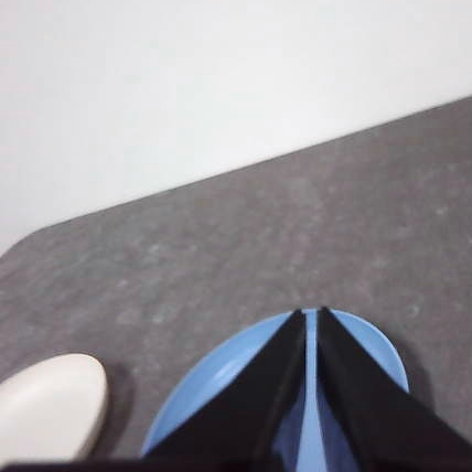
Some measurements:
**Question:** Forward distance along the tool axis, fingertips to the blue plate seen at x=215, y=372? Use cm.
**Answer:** Around 23.5 cm

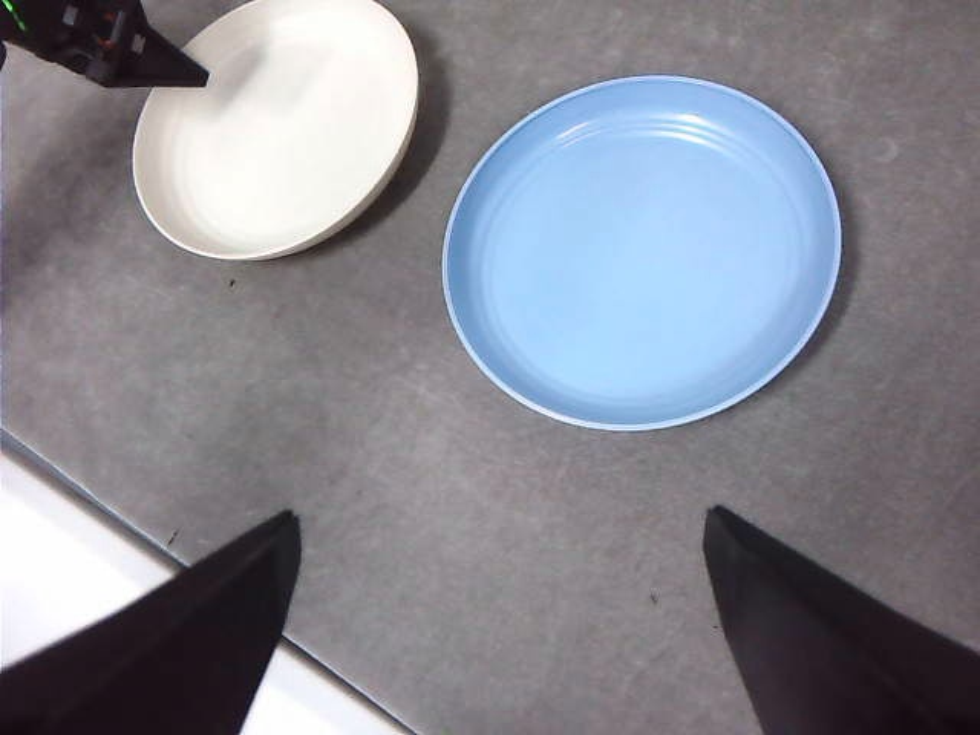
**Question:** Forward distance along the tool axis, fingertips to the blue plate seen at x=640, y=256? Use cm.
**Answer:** Around 26.3 cm

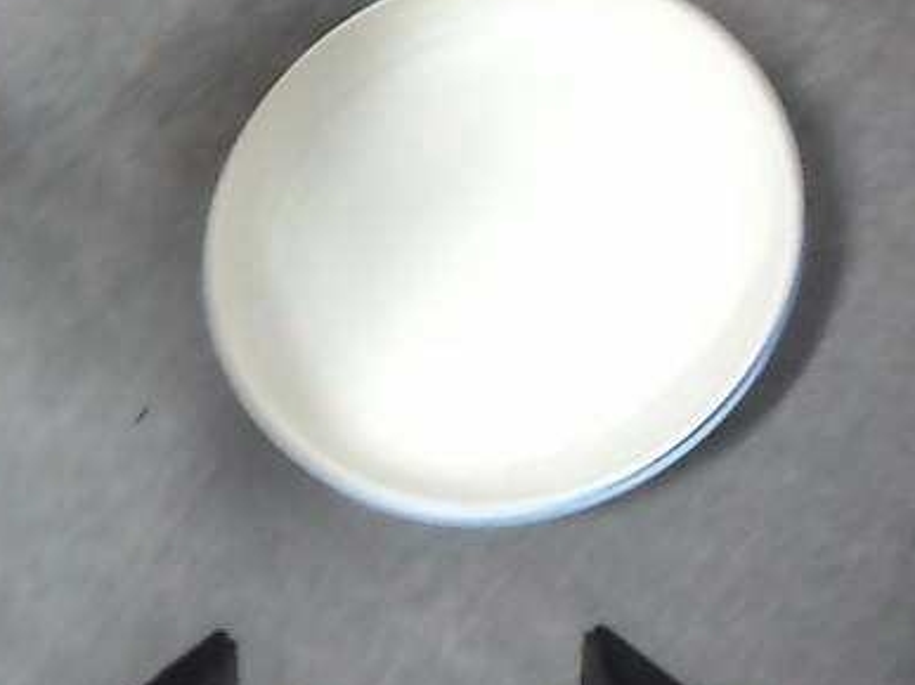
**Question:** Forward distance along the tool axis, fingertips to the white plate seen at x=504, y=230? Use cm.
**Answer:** Around 28.1 cm

